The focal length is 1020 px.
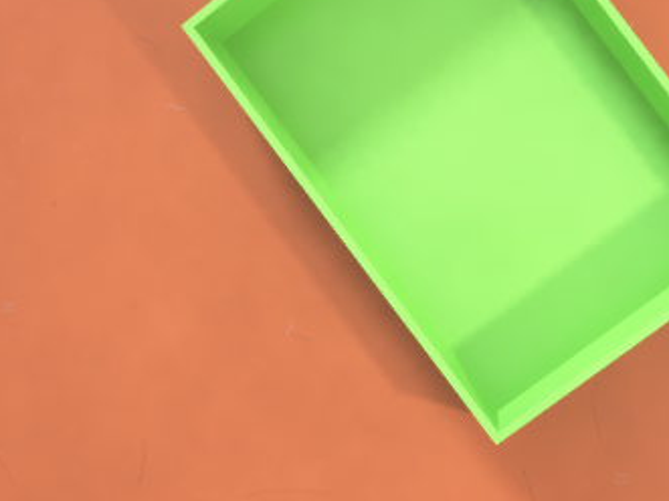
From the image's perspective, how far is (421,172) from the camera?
0.427 m

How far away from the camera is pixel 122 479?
1.500 feet

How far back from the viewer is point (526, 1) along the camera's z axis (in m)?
0.417

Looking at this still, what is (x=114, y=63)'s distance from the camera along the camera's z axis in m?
0.449

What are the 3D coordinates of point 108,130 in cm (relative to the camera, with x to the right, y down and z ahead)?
(-9.8, -5.2, 45.1)

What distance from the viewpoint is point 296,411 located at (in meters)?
0.444

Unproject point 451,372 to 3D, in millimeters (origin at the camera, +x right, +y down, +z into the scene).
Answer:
(45, 47, 388)

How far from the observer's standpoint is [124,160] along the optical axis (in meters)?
0.450

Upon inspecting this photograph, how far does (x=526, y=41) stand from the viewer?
0.418 m

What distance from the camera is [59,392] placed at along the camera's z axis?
1.509 feet
